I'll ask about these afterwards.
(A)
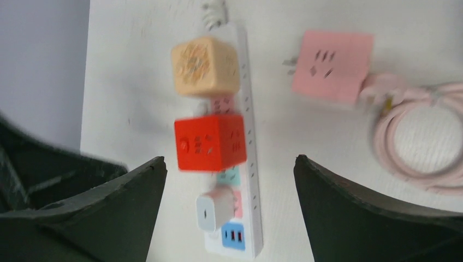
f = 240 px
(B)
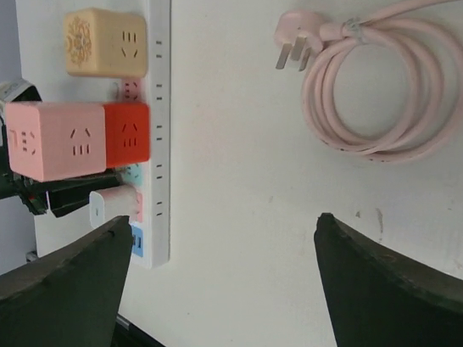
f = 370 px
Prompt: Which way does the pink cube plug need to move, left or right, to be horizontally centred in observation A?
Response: left

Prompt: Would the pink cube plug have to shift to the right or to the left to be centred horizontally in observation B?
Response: right

